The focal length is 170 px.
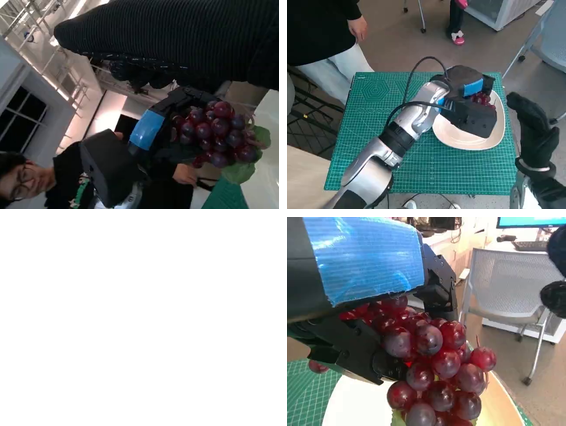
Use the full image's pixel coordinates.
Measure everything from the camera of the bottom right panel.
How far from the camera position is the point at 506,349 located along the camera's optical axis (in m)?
1.50

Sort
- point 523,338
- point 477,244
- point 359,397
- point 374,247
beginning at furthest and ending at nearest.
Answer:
point 477,244 → point 523,338 → point 359,397 → point 374,247

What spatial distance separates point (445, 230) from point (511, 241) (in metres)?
0.79

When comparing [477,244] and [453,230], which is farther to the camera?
[477,244]

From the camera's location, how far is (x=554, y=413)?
103.7 centimetres

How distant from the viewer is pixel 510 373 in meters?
1.29

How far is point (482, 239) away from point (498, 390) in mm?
3209

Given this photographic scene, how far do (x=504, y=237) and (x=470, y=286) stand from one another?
0.54 m

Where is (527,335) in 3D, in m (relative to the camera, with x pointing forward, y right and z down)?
(1.654, 0.986, 0.127)

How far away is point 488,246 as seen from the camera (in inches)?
43.31

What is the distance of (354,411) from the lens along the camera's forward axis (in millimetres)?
243

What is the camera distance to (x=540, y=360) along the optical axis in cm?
139.4

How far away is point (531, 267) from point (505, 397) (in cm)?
80.6

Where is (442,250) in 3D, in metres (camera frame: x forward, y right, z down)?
(1.747, 0.174, -0.738)

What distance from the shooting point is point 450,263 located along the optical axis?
6.669 feet

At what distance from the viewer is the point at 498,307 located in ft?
3.34

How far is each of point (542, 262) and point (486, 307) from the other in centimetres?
36.2

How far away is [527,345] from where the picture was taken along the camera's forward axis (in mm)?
1536

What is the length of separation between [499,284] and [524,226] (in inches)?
17.10

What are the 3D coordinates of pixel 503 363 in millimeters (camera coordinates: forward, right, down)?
(1359, 620, 331)

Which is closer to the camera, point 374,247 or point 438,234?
point 374,247

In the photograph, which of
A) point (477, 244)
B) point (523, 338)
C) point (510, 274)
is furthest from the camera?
point (477, 244)

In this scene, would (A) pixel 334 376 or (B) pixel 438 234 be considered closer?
(A) pixel 334 376
